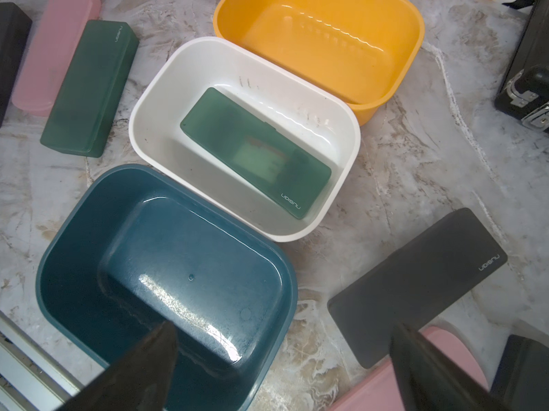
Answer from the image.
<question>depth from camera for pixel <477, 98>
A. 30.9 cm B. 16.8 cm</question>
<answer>A.</answer>
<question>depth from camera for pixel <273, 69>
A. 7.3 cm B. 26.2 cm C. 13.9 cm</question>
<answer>B.</answer>
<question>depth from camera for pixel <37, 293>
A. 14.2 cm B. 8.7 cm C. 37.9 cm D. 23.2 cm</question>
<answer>D.</answer>
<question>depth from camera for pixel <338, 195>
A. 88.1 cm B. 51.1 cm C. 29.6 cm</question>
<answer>C.</answer>
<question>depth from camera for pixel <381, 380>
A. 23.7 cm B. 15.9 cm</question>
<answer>A.</answer>
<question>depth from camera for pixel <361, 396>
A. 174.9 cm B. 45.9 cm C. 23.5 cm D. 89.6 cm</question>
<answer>C.</answer>
